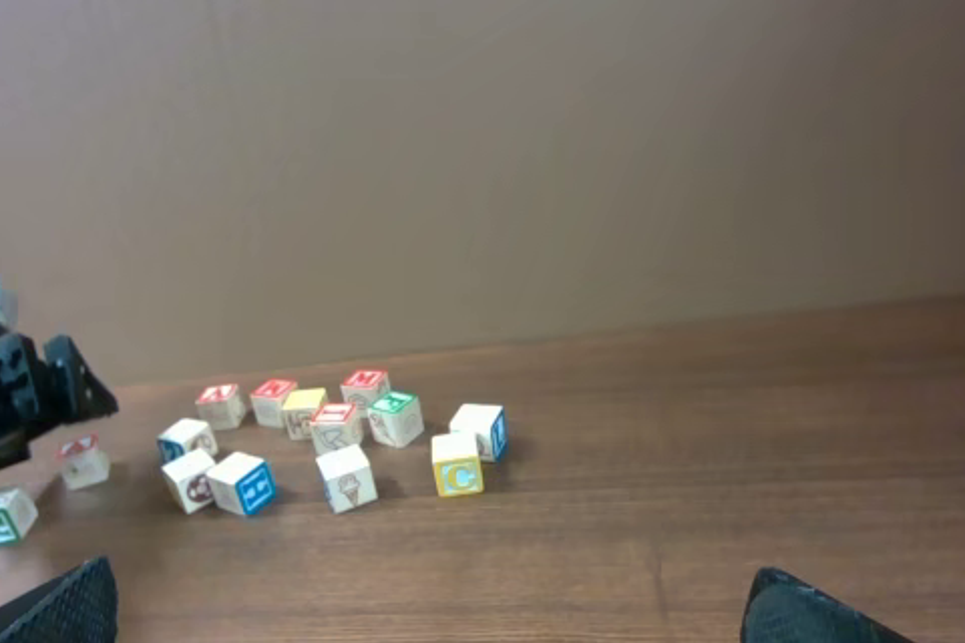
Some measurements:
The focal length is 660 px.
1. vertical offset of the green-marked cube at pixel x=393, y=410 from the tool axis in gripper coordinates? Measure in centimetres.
16.7 centimetres down.
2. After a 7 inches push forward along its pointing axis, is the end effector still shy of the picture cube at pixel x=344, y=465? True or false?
True.
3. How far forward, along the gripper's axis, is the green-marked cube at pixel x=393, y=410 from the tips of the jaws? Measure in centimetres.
35.8 centimetres.
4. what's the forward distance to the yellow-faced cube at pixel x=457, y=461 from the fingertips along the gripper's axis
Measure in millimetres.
283 millimetres.
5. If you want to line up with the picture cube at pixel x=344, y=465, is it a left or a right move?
Left.
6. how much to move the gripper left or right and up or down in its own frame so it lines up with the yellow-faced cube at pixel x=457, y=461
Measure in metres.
0.016 metres to the right, 0.162 metres down.
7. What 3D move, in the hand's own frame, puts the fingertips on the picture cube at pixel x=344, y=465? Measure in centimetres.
5.8 centimetres to the left, 17.1 centimetres down, 29.2 centimetres forward.
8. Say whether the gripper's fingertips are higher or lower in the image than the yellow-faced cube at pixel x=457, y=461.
Lower.
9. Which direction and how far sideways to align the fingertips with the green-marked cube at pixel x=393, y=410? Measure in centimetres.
3.0 centimetres to the left.
